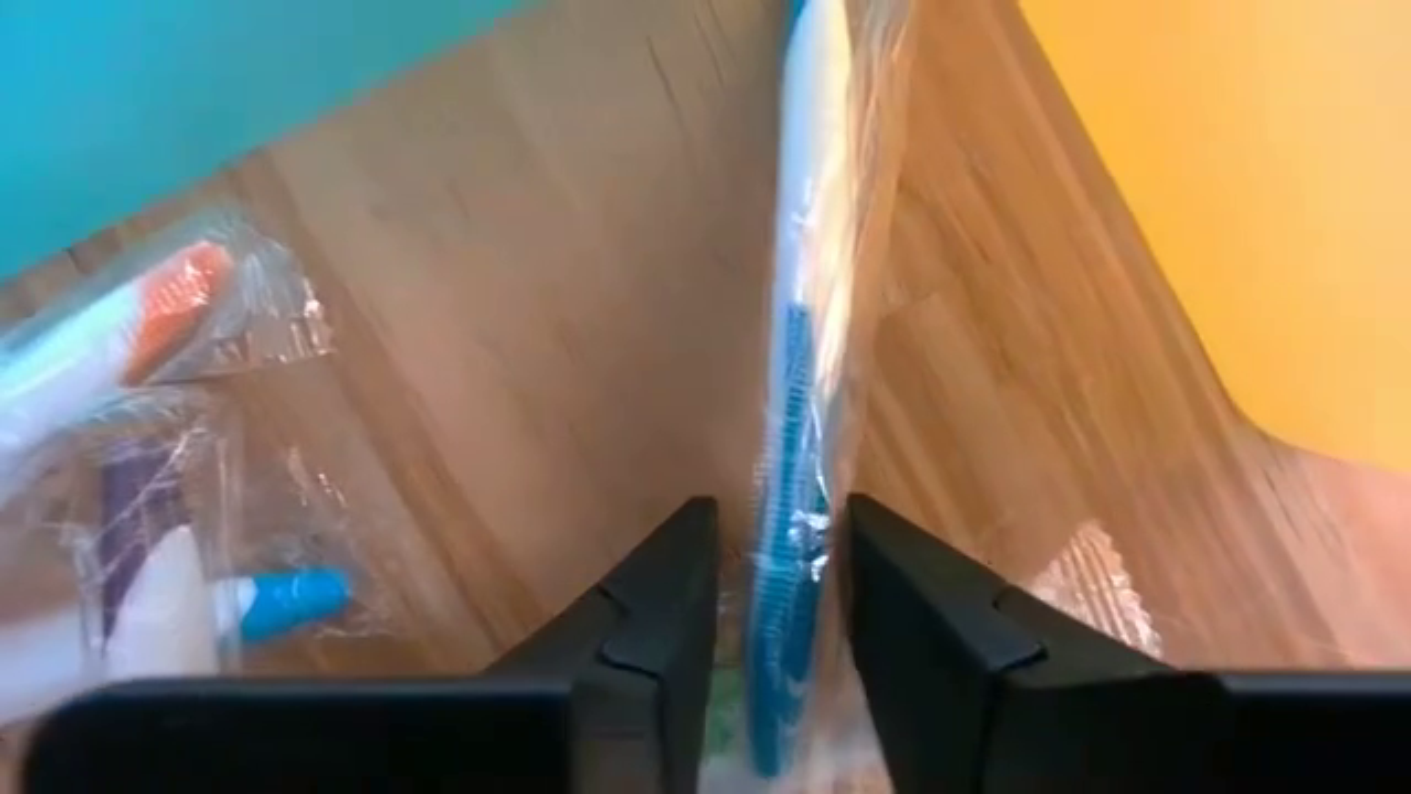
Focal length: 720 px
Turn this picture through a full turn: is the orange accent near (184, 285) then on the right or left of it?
left
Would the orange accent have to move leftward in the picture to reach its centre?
no
